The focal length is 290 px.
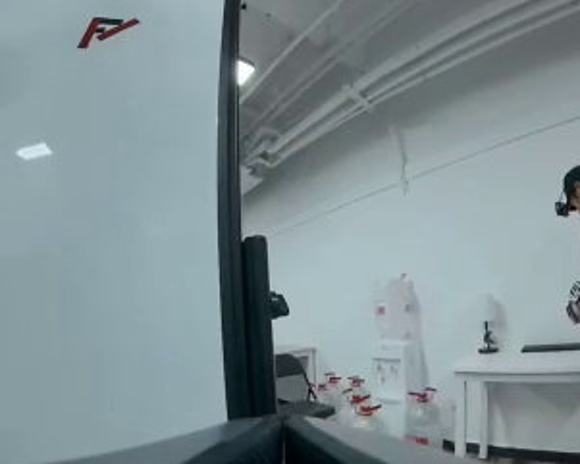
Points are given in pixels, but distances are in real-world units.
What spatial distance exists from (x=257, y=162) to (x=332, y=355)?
234.9cm

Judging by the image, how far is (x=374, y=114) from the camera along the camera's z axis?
2866mm

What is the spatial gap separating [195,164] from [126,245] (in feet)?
0.316

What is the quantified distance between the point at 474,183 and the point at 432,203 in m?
0.368

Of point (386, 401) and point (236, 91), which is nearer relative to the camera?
point (236, 91)

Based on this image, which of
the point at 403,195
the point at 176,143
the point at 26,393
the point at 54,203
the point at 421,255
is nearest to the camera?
the point at 26,393

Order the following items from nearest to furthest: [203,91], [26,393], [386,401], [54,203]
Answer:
[26,393], [54,203], [203,91], [386,401]

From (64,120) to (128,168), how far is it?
8.5 cm

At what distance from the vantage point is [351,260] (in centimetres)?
278.3

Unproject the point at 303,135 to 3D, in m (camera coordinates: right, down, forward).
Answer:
(0.139, -0.991, 2.968)

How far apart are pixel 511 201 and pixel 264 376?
224.4cm

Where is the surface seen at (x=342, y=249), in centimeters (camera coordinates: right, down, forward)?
(52.3, 17.0, 290.1)

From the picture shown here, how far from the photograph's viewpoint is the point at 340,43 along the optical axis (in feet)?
7.913

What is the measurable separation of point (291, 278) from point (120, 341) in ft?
10.595

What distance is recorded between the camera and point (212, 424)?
199 millimetres

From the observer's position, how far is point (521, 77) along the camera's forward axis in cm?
179.1

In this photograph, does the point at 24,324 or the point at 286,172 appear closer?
the point at 24,324

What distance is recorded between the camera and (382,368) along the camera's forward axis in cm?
197.0

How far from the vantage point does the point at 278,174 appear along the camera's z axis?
3.932 metres

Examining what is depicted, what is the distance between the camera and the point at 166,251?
230 mm

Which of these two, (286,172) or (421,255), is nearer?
(421,255)

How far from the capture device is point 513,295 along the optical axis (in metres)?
1.667

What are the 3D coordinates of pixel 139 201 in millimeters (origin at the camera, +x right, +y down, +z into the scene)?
(-128, -29, 234)
